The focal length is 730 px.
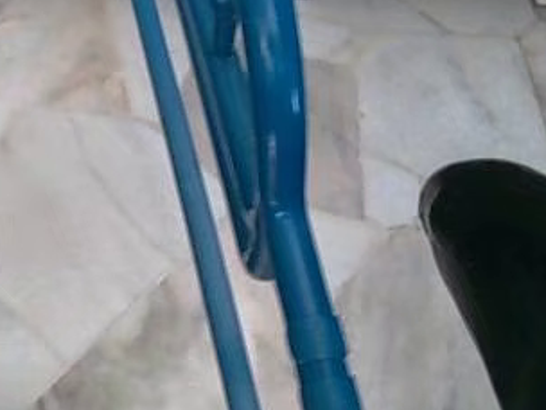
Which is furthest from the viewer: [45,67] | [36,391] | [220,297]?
[45,67]

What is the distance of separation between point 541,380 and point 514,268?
0.039 feet

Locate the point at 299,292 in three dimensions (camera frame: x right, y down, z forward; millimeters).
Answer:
(3, 12, 103)

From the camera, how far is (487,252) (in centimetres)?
9.2

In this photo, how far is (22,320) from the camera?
2.779 ft

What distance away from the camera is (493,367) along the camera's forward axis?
96 mm

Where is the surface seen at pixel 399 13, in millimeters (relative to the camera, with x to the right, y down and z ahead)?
(193, -297, 1145)

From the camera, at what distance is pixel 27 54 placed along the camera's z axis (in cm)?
102.8

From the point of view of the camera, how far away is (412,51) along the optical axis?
1.114 m

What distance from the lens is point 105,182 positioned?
949 mm

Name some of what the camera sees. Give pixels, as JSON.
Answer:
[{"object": "blue hanger", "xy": [277, 177]}]

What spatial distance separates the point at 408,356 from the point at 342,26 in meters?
0.505

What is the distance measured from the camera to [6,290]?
86.1cm

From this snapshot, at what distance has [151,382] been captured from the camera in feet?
2.753

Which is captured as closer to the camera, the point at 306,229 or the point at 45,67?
the point at 306,229

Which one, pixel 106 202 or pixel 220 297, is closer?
pixel 220 297

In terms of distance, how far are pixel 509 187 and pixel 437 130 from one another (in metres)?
0.985
